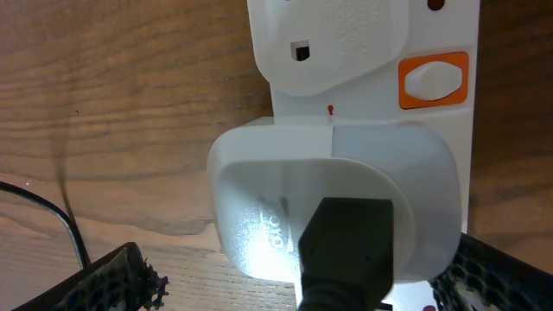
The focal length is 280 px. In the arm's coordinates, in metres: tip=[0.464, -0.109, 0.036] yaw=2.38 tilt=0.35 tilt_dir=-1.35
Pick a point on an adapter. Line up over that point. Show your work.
Adapter: at (333, 199)
Where the gripper would land: (273, 257)
Offset right in the image ≈ 0.019 m
Offset up in the image ≈ 0.029 m
Image right, in the arm's axes = (cos(yaw), sin(yaw)) = (cos(2.38), sin(2.38)) = (-0.724, 0.690)
Image up, in the arm's axes = (-sin(yaw), cos(yaw)) = (-0.690, -0.724)
Move = offset right × image right + offset up × image up = 0.019 × (-0.724, 0.690) + 0.029 × (-0.690, -0.724) = (-0.034, -0.008) m
Target = tip + move = (0.464, -0.109) + (-0.034, -0.008) = (0.430, -0.117) m
Distance to move = √((-0.034)² + (-0.008)²) = 0.035 m
Lined up before moving (within 0.02 m)? 0.035 ≥ 0.02, so no
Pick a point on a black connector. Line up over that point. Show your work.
Black connector: at (346, 250)
Where the gripper would land: (273, 257)
Offset right in the image ≈ 0.024 m
Offset up in the image ≈ 0.030 m
Image right, in the arm's axes = (cos(yaw), sin(yaw)) = (cos(2.38), sin(2.38)) = (-0.724, 0.690)
Image up, in the arm's axes = (-sin(yaw), cos(yaw)) = (-0.690, -0.724)
Move = offset right × image right + offset up × image up = 0.024 × (-0.724, 0.690) + 0.030 × (-0.690, -0.724) = (-0.038, -0.005) m
Target = tip + move = (0.464, -0.109) + (-0.038, -0.005) = (0.426, -0.114) m
Distance to move = √((-0.038)² + (-0.005)²) = 0.038 m
Lined up before moving (within 0.02 m)? 0.038 ≥ 0.02, so no
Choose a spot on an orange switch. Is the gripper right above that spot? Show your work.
Orange switch: at (435, 81)
Where the gripper would land: (273, 257)
Offset right in the image ≈ 0.045 m
Offset up in the image ≈ 0.058 m
Image right, in the arm's axes = (cos(yaw), sin(yaw)) = (cos(2.38), sin(2.38)) = (-0.724, 0.690)
Image up, in the arm's axes = (-sin(yaw), cos(yaw)) = (-0.690, -0.724)
Move = offset right × image right + offset up × image up = 0.045 × (-0.724, 0.690) + 0.058 × (-0.690, -0.724) = (-0.073, -0.011) m
Target = tip + move = (0.464, -0.109) + (-0.073, -0.011) = (0.391, -0.120) m
Distance to move = √((-0.073)² + (-0.011)²) = 0.074 m
Lined up (within 0.02 m)? 0.074 ≥ 0.02, so no
